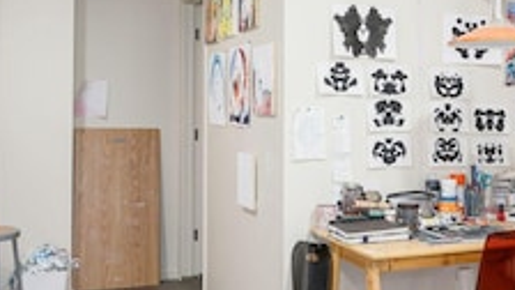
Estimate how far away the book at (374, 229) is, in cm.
294.5
